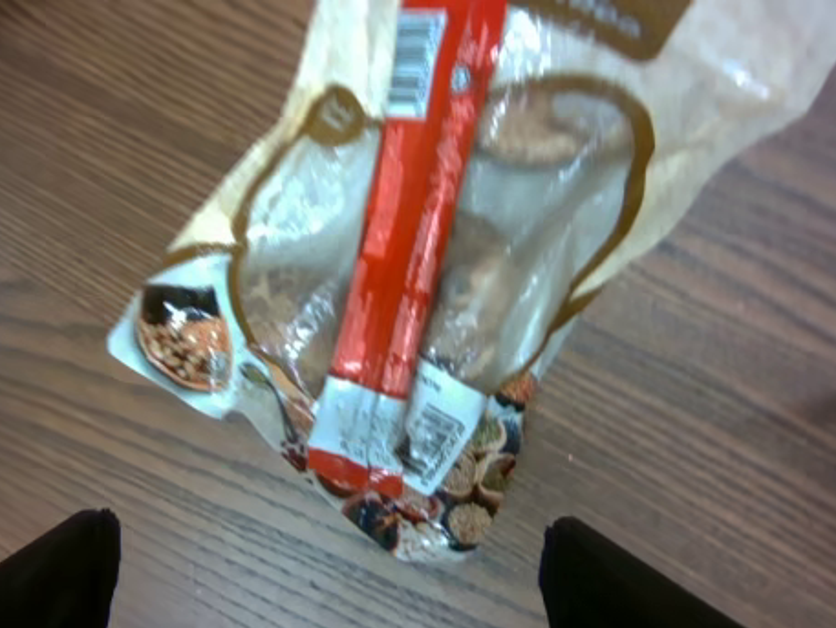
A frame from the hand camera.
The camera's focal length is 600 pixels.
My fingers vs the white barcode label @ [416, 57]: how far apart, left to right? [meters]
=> 0.024 meters right
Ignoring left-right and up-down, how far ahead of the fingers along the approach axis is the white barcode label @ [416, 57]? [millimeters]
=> 125 millimeters
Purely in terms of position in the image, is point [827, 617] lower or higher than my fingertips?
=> Lower
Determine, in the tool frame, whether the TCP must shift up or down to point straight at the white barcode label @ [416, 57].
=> Up
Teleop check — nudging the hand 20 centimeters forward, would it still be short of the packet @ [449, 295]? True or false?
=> False
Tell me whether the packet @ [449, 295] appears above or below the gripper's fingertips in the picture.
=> Above
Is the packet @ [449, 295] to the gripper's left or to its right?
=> Right
